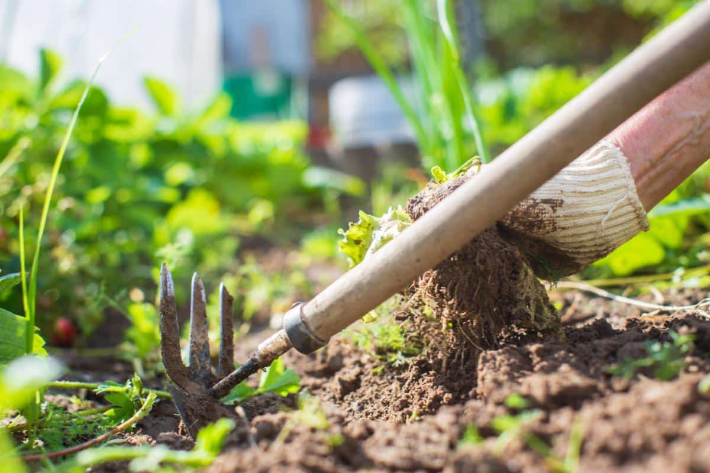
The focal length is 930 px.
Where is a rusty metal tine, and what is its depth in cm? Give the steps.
Location: (170, 331)
Edge pixels: (163, 263), (180, 386)
Apparent size = sqrt((180 - 163)^2 + (386 - 263)^2) = 124 px
True size: about 10.7 cm
Depth = focal length * true size / apparent size = 930 * 10.7 / 124 = 80.2 cm
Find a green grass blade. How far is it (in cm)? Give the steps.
Location: (45, 213)
Edge pixels: (26, 349), (99, 60)
Apparent size = sqrt((99 - 26)^2 + (349 - 60)^2) = 298 px
True size: about 22.6 cm
Depth = focal length * true size / apparent size = 930 * 22.6 / 298 = 70.5 cm
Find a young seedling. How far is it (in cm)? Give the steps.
Location: (659, 359)
Edge pixels: (613, 375), (693, 345)
Apparent size = sqrt((693 - 613)^2 + (375 - 345)^2) = 85 px
True size: about 6.1 cm
Depth = focal length * true size / apparent size = 930 * 6.1 / 85 = 66.7 cm
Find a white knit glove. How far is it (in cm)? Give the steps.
Location: (578, 213)
Edge pixels: (526, 253), (629, 171)
Apparent size = sqrt((629 - 526)^2 + (253 - 171)^2) = 132 px
True size: about 11.0 cm
Depth = focal length * true size / apparent size = 930 * 11.0 / 132 = 77.5 cm
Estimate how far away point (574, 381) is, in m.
0.652
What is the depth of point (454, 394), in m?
0.760
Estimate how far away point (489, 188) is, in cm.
65.7
